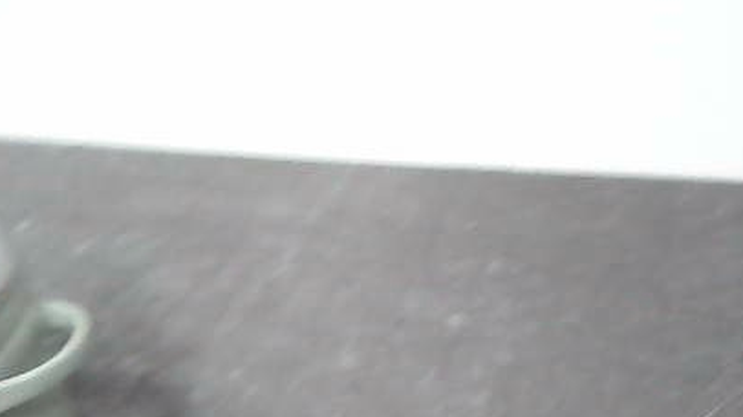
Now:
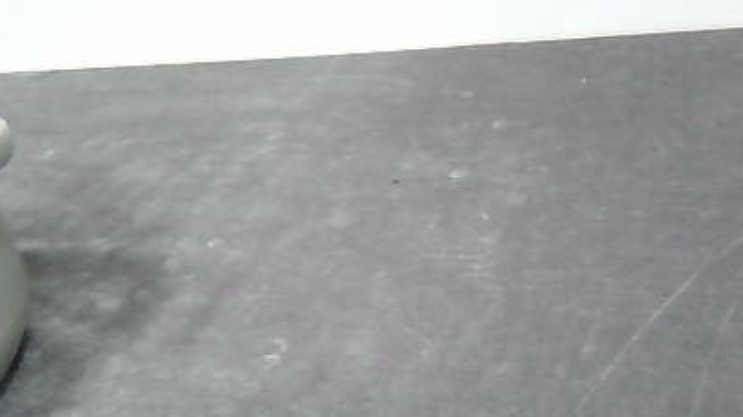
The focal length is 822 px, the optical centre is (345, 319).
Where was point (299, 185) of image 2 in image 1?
[312, 316]
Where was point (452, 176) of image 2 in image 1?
[451, 322]
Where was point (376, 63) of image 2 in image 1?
[386, 176]
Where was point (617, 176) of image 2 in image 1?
[595, 342]
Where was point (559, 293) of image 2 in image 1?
out of view
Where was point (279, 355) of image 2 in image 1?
out of view
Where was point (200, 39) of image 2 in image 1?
[224, 133]
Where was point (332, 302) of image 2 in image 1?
out of view
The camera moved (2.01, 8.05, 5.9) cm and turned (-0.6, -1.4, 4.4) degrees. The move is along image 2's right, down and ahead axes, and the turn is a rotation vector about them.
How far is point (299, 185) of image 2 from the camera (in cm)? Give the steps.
Match in image 1: (312, 316)
Lens distortion: small
With the camera's turn undone = (312, 316) rotated by (0.6, 1.4, -4.4) degrees = (332, 309)
Parallax in y = 309 − 185 = 124 px
Pixels from centre = 309 − 319 = -10 px
Depth = (focal length × move down − pixels from centre × move ahead) / parallax = (822 × 8.05 − (-10) × 5.9) / 124 = (6617.1 − (-59)) / 124 = 6676.1 / 124 = 53.8 cm
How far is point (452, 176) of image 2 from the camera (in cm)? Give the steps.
Match in image 1: (451, 322)
Lens distortion: small
With the camera's turn undone = (451, 322) rotated by (0.6, 1.4, -4.4) degrees = (471, 304)
Parallax in y = 304 − 176 = 128 px
Pixels from centre = 304 − 319 = -15 px
Depth = (focal length × move down − pixels from centre × move ahead) / parallax = (822 × 8.05 − (-15) × 5.9) / 128 = (6617.1 − (-88.5)) / 128 = 6705.6 / 128 = 52.4 cm
